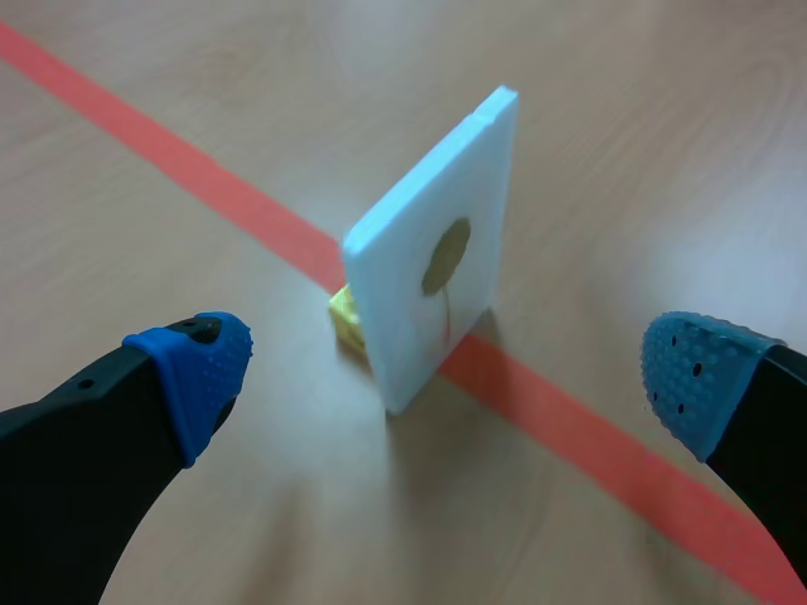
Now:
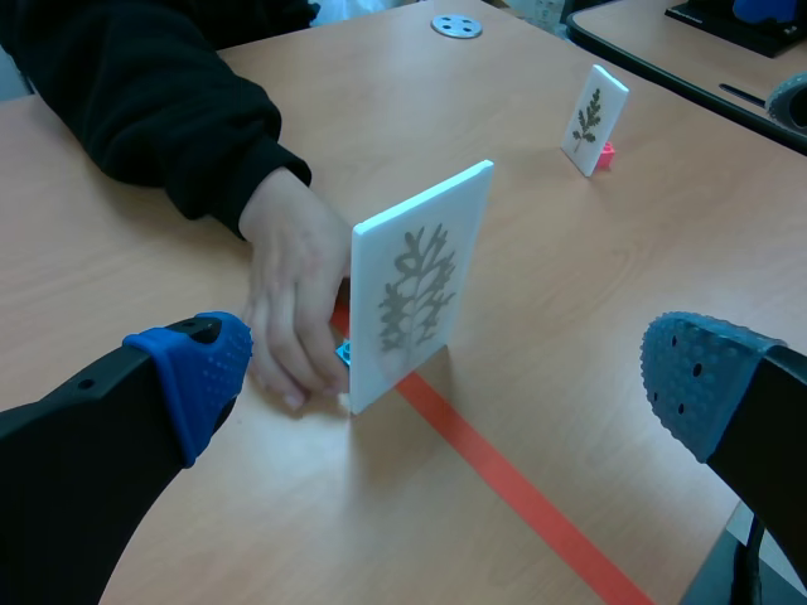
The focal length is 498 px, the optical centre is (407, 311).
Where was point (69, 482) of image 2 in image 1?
on the gripper
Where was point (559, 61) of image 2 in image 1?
out of view
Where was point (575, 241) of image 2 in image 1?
[689, 68]
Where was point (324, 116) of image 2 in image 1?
out of view
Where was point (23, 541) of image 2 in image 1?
on the gripper
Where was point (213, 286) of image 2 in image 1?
[61, 264]
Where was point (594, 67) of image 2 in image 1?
out of view
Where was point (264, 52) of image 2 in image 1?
out of view
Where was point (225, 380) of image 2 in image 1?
on the gripper
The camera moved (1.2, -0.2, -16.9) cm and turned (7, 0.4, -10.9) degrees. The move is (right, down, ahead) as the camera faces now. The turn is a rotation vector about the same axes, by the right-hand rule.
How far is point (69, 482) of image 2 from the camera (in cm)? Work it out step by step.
Same point in image 1: it moves with the camera, so can't triangulate
Estimated depth ≈ 6.8 cm
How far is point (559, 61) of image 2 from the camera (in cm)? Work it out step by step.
Same point in image 1: out of view, so can't triangulate
Estimated depth ≈ 61.6 cm
